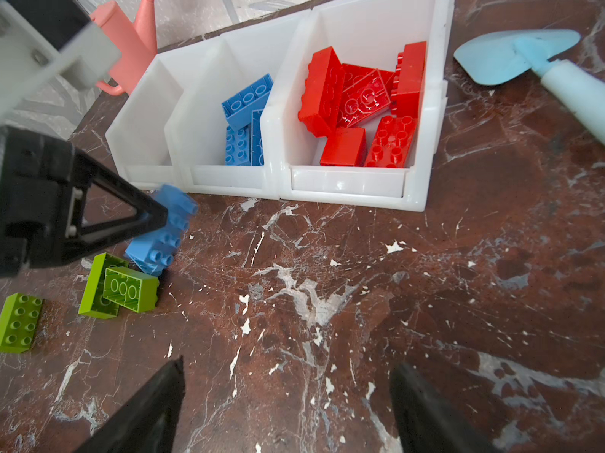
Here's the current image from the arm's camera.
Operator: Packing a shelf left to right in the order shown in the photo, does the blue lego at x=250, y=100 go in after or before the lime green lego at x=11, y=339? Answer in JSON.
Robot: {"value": "after"}
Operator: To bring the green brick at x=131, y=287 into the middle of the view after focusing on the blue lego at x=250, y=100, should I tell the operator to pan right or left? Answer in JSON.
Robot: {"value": "left"}
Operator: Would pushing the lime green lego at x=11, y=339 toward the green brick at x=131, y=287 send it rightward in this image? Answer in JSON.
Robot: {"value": "yes"}
